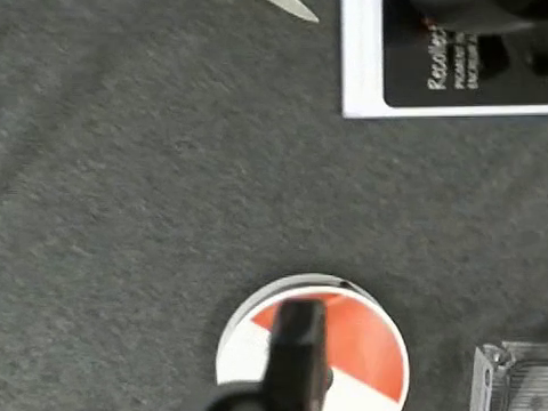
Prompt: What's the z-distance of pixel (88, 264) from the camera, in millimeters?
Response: 446 millimeters

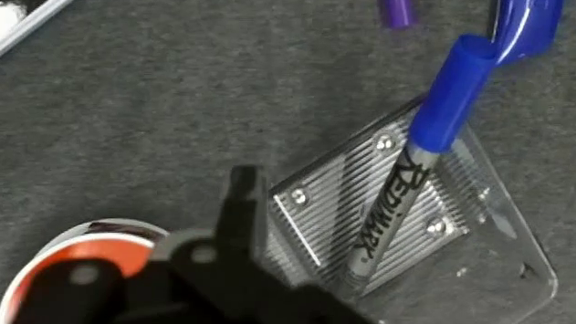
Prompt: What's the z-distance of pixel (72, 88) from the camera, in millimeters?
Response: 326 millimeters

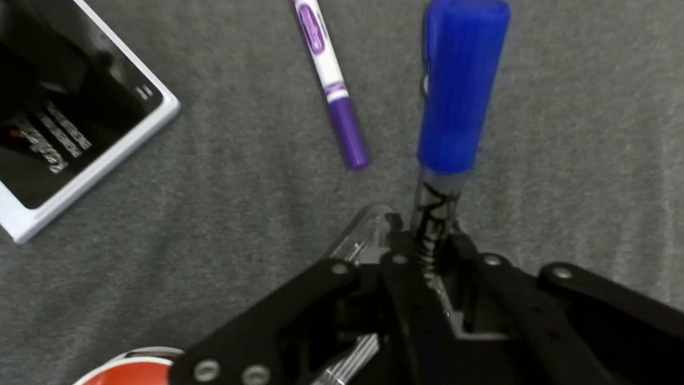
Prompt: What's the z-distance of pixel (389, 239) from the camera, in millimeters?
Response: 148 millimeters

